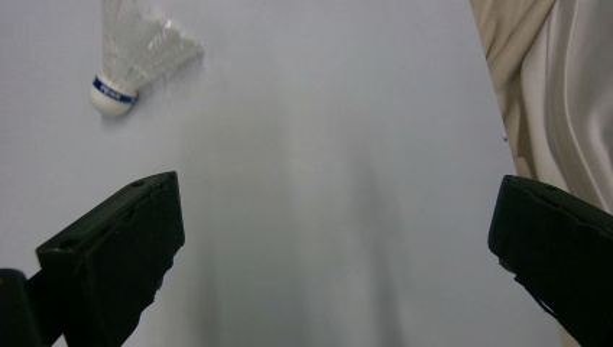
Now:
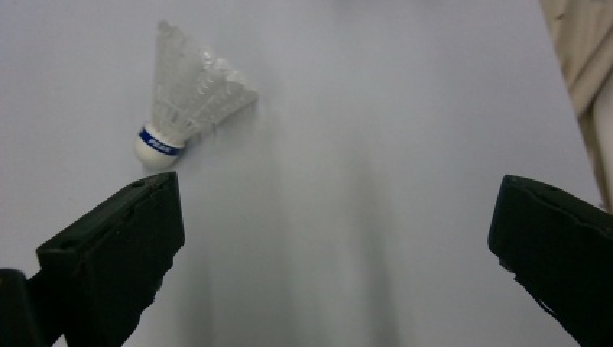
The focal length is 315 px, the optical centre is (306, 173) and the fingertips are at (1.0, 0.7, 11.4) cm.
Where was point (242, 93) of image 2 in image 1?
[191, 48]
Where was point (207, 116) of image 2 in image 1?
[159, 69]
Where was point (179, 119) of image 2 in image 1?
[134, 71]
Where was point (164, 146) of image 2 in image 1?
[114, 93]
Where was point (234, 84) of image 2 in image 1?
[186, 41]
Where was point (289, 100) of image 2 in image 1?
[232, 55]
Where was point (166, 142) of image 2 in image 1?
[117, 89]
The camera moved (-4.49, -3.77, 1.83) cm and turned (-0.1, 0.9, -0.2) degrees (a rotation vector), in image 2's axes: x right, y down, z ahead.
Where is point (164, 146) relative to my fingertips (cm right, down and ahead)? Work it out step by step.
Same point in image 1: (114, 93)
Lens distortion: small
Corrected for the turn = (114, 93) rotated by (0.1, -0.9, 0.2) degrees = (107, 91)
Parallax in x = 107 - 164 = -57 px
Pixels from centre = 107 - 306 = -199 px
Depth = (focal length × move right - pixels from centre × move ahead) / parallax = (315 × (-4.49) - (-199) × 1.83) / (-57) = (-1414.35 - (-364.17)) / (-57) = -1050.18 / (-57) = 18.4 cm
Right of the camera = (x - centre x) × depth / focal length = (164 - 306) × 18.4 / 315 = -8.3 cm
Down from the camera = (y - centre y) × depth / focal length = (146 - 173) × 18.4 / 315 = -1.6 cm
From the fingertips = (right, down, depth) - fingertips = (-8.3, -1.6, 18.4) - (1.0, 0.7, 11.4) = (-9.3, -2.3, 7.0) cm
Between the fingers? no
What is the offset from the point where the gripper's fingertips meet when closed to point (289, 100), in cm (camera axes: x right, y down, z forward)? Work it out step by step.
Same point in image 1: (232, 55)
Lens distortion: small
Corrected for the turn = (232, 55) rotated by (0.1, -0.9, 0.2) degrees = (227, 54)
Parallax in x = 227 - 289 = -62 px
Pixels from centre = 227 - 306 = -79 px
Depth = (focal length × move right - pixels from centre × move ahead) / parallax = (315 × (-4.49) - (-79) × 1.83) / (-62) = (-1414.35 - (-144.57)) / (-62) = -1269.78 / (-62) = 20.5 cm
Right of the camera = (x - centre x) × depth / focal length = (289 - 306) × 20.5 / 315 = -1.1 cm
Down from the camera = (y - centre y) × depth / focal length = (100 - 173) × 20.5 / 315 = -4.8 cm
From the fingertips = (right, down, depth) - fingertips = (-1.1, -4.8, 20.5) - (1.0, 0.7, 11.4) = (-2.1, -5.5, 9.1) cm
Between the fingers? no
